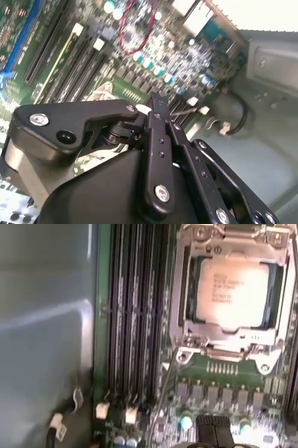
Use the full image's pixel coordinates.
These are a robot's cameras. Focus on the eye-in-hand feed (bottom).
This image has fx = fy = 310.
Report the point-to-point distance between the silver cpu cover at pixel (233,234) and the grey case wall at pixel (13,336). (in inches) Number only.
5

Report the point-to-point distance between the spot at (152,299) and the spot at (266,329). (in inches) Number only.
3

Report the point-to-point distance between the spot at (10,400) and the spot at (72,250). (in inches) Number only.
3

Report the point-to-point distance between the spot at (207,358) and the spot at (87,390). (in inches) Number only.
3

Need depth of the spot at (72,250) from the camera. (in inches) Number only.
7

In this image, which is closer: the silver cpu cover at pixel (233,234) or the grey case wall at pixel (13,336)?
grey case wall

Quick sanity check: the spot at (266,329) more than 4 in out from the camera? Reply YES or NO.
YES

